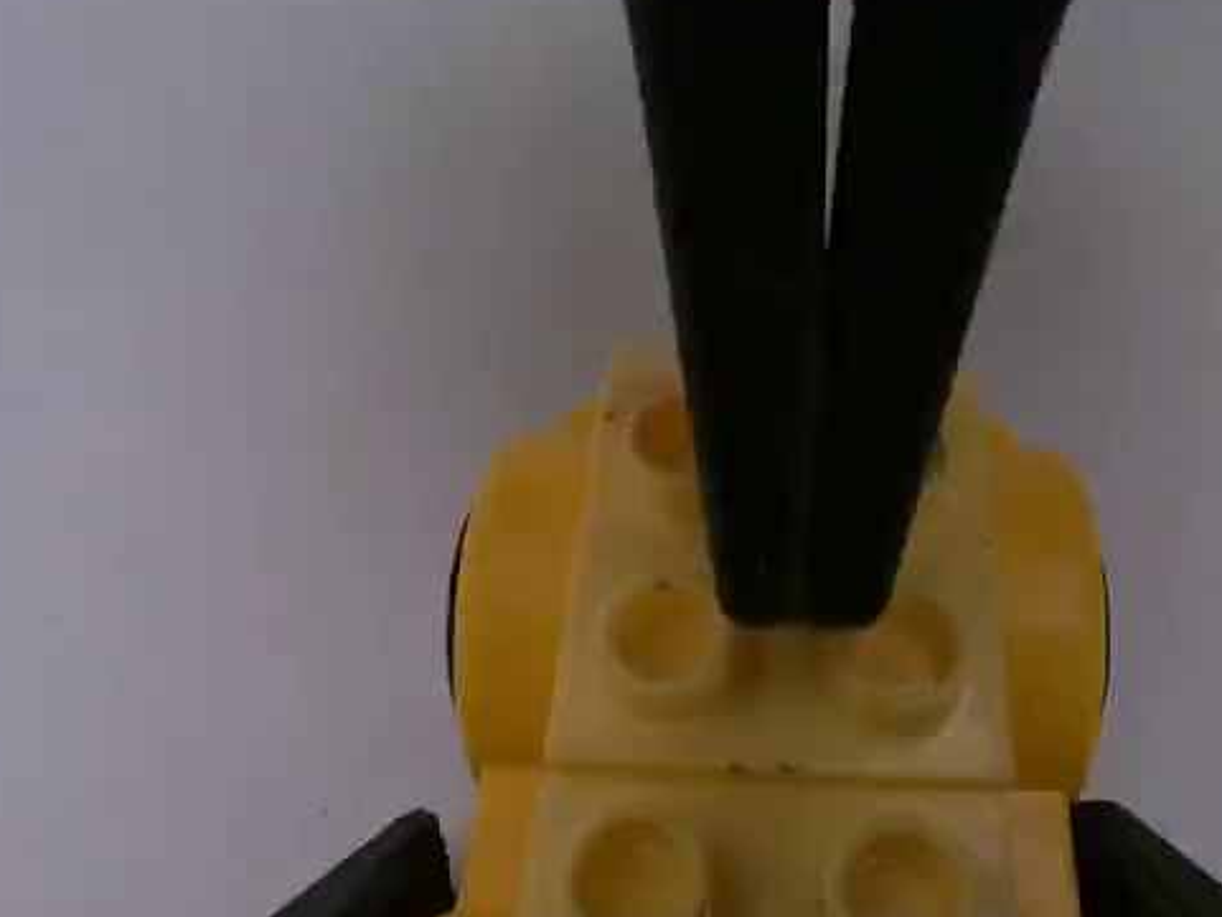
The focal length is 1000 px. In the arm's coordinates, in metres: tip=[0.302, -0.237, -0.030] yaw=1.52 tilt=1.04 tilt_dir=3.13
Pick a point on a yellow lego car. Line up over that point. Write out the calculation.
Yellow lego car: at (765, 735)
Spot straight below the gripper: (761, 862)
Error right in the image ≈ 0.002 m
Error up in the image ≈ -0.002 m
Image right, in the arm's axes = (cos(yaw), sin(yaw)) = (cos(1.52), sin(1.52)) = (0.051, 0.999)
Image up, in the arm's axes = (-sin(yaw), cos(yaw)) = (-0.999, 0.051)
Move = error right × image right + error up × image up = 0.002 × (0.051, 0.999) + (-0.002) × (-0.999, 0.051) = (0.002, 0.002) m
Target = tip + move = (0.302, -0.237) + (0.002, 0.002) = (0.304, -0.235) m
Distance to move = √(0.002² + 0.002²) = 0.003 m
Lined up already (within 0.02 m)? 0.003 < 0.02, so yes
